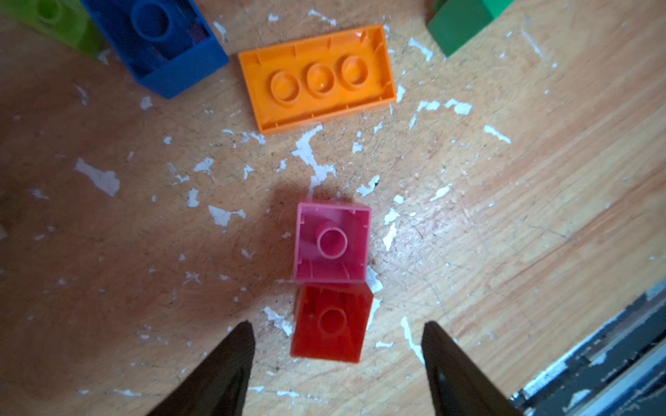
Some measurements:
On a mirror-reversed display of this view, which side of the red brick at (330, 323) would the blue brick at (162, 47) show up on, left or right?
(A) left (B) right
Answer: (B) right
If the gripper slid straight sideways into the blue brick at (162, 47), which side of the blue brick at (162, 47), as the camera sees it, would take the hit, left or right?
(A) left (B) right
Answer: (B) right
